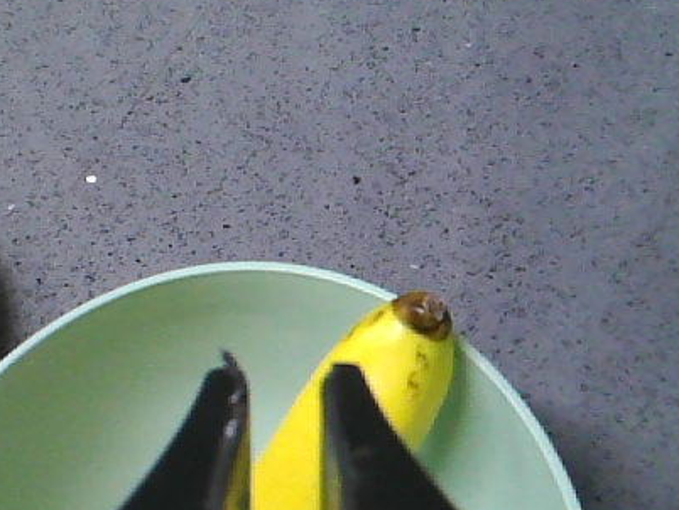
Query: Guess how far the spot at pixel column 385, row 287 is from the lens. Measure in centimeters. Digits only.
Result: 38.2
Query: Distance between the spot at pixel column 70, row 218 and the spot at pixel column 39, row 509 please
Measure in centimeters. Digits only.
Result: 17.3
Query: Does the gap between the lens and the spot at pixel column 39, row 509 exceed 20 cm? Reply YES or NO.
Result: YES.
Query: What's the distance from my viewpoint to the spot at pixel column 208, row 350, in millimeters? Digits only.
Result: 293
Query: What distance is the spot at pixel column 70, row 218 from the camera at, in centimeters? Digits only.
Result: 41.5
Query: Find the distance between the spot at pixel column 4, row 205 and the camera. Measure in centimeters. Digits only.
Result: 42.4
